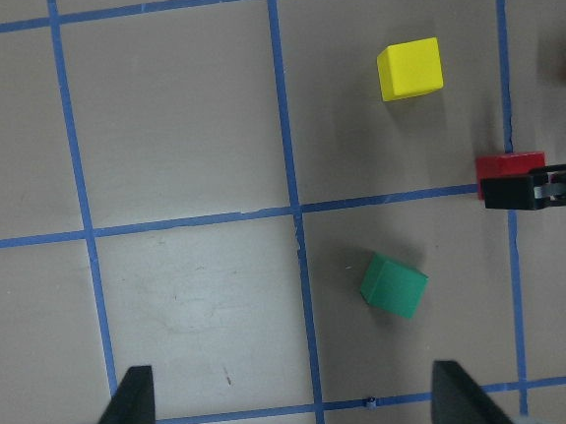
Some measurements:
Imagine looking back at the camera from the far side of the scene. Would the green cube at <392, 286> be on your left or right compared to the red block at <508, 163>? right
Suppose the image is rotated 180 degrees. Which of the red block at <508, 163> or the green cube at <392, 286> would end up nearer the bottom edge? the red block
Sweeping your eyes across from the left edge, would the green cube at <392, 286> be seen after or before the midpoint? after
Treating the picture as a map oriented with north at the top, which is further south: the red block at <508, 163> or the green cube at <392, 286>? the green cube
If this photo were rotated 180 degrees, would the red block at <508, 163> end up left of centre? yes
